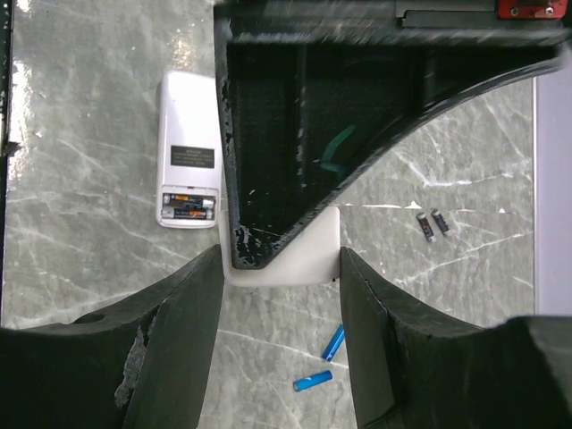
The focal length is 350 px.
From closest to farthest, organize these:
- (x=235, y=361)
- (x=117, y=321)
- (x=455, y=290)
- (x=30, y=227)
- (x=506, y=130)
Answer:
(x=117, y=321) → (x=30, y=227) → (x=235, y=361) → (x=455, y=290) → (x=506, y=130)

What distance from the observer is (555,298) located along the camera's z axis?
0.588 metres

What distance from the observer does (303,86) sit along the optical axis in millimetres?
105

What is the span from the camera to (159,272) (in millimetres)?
302

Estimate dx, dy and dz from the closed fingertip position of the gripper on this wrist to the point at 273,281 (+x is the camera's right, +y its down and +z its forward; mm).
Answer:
(-2, 10, -4)

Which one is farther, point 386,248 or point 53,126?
point 386,248

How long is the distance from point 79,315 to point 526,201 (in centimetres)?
64.7

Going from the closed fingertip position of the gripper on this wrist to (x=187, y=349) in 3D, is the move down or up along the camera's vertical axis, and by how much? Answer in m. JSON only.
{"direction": "down", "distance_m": 0.021}

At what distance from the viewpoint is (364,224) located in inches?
16.25

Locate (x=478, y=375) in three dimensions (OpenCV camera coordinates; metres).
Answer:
(0.022, 0.019, 0.041)

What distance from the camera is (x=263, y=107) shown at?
0.109 metres

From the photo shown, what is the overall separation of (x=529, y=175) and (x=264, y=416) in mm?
558

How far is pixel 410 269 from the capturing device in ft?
1.470

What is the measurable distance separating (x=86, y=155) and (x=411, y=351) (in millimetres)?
295

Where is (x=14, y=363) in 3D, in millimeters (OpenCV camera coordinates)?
(-35, 19, 44)

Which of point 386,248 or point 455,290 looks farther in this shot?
point 455,290

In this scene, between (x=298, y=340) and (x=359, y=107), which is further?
(x=298, y=340)

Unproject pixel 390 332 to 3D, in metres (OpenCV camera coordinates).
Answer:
(0.019, 0.024, 0.070)

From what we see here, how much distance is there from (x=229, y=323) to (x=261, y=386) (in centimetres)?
7.5

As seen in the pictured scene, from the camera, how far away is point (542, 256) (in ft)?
1.971

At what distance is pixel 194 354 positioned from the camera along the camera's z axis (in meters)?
0.106

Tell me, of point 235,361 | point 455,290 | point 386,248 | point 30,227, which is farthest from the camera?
point 455,290

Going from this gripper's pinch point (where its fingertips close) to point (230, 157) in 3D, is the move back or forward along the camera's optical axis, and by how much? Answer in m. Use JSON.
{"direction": "back", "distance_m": 0.033}

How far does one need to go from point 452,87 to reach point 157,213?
0.248 m

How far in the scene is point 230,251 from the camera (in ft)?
0.441

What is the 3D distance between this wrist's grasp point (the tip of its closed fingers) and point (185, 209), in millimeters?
174

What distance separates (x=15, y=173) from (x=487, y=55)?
11.92 inches
